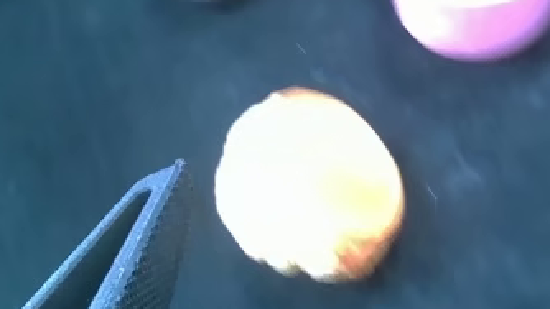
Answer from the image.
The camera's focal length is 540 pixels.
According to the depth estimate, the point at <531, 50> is 25.0 centimetres from the camera.
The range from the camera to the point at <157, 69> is 31.9 centimetres.
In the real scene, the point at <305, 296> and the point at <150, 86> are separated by 15.0 centimetres, point to point.
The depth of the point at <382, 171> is 21.8 centimetres.
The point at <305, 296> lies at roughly 24.6 centimetres from the camera.
